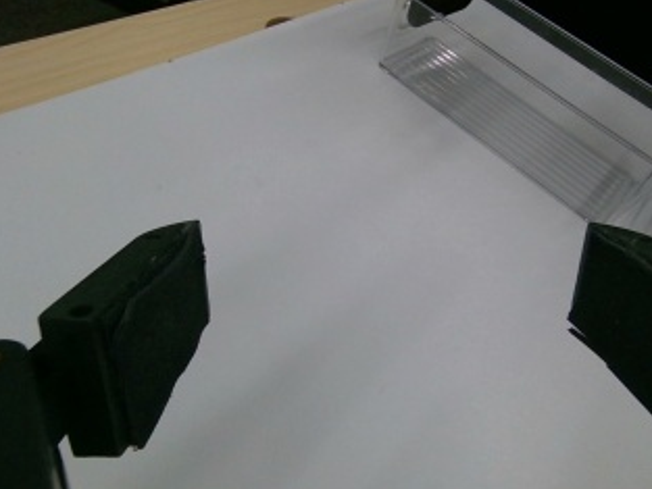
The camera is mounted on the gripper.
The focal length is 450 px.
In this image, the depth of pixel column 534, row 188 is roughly 14.5 in.
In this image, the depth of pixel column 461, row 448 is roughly 9.4 in.
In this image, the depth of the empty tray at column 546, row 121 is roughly 16.7 in.
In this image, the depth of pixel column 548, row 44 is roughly 16.0 in.
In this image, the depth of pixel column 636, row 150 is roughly 12.0 in.
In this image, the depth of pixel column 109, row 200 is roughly 11.5 in.
